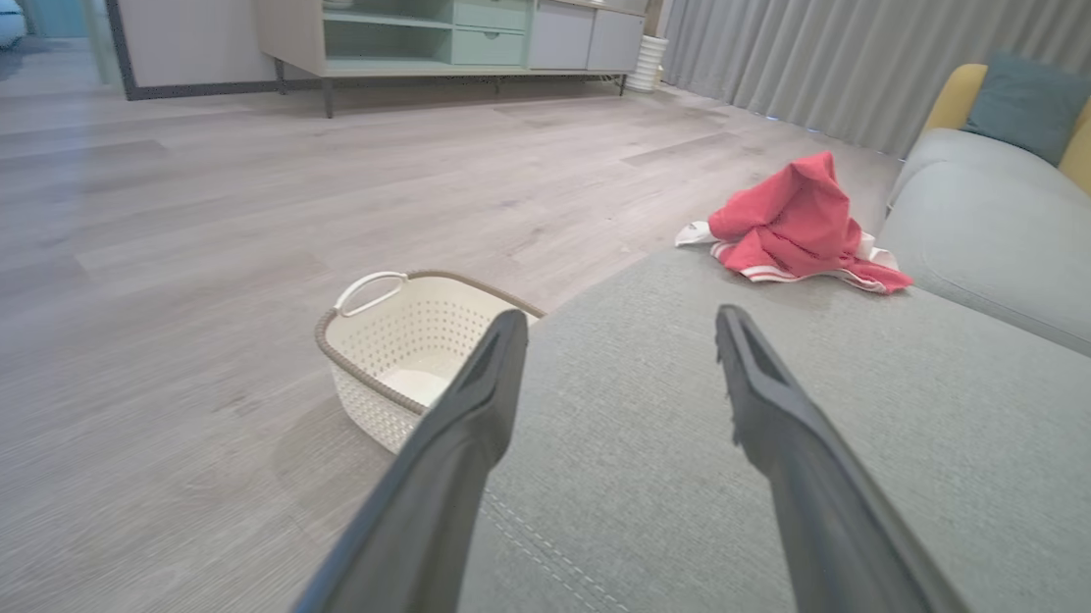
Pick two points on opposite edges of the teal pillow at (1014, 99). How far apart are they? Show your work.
Actual size ~ 43.9 cm
Opposite edges: (981, 86), (1074, 123)
Apparent size = sqrt((1074 - 981)**2 + (123 - 86)**2) = 100 px
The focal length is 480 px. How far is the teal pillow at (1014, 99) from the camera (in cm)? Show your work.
Distance from the camera = focal length * actual size / apparent size = 480 * 43.9 / 100 = 210.7 cm
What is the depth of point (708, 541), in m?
0.225
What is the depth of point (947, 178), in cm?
118.5
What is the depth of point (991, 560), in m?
0.227
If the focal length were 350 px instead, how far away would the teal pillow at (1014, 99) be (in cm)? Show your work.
Distance from the camera = focal length * actual size / apparent size = 350 * 43.9 / 100 = 153.7 cm
